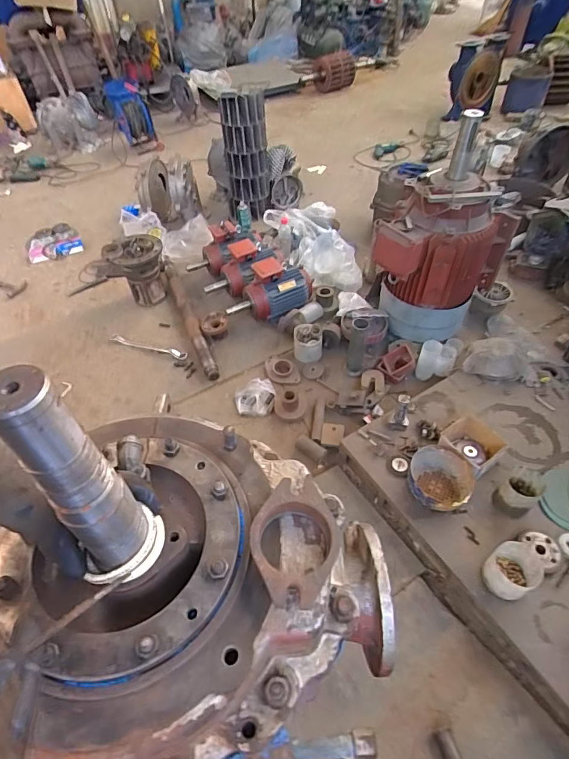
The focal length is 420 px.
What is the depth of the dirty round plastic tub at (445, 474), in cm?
121.4
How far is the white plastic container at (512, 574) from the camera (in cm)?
103.1
